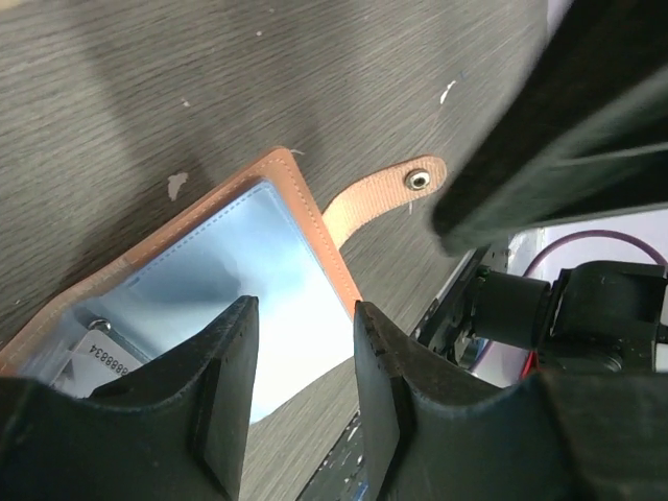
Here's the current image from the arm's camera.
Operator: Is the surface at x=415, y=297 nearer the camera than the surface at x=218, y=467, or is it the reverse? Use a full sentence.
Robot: Out of the surface at x=415, y=297 and the surface at x=218, y=467, closest to the camera is the surface at x=218, y=467.
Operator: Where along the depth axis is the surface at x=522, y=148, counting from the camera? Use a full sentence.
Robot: The photo places the surface at x=522, y=148 at a depth of 11.2 cm.
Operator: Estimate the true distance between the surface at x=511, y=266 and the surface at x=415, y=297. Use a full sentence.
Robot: The surface at x=511, y=266 and the surface at x=415, y=297 are 22.3 cm apart.
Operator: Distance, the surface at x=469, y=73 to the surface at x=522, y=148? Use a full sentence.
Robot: The actual distance between the surface at x=469, y=73 and the surface at x=522, y=148 is close to 26.8 cm.
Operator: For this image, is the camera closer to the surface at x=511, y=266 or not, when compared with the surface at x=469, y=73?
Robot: nope
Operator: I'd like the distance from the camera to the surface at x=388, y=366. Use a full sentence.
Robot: In this image, the depth of the surface at x=388, y=366 is roughly 8.7 cm.
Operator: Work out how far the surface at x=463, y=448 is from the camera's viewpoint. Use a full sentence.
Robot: The surface at x=463, y=448 appears at a camera distance of 5.1 cm.
